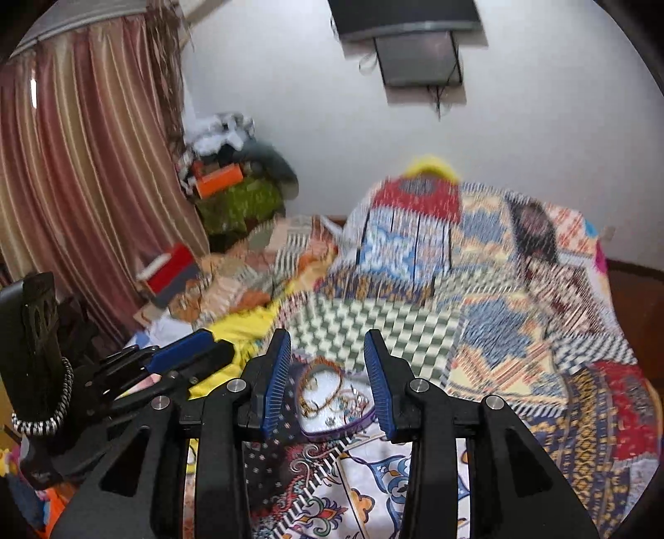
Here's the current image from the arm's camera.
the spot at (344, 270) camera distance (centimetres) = 56.1
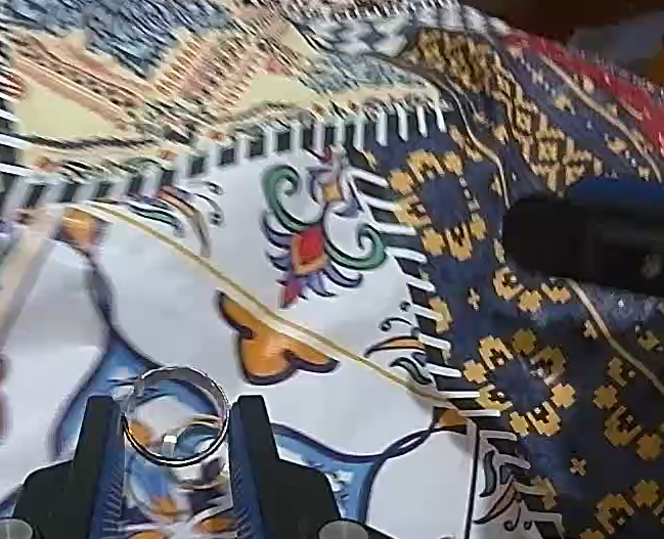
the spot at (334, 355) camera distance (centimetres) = 18.9
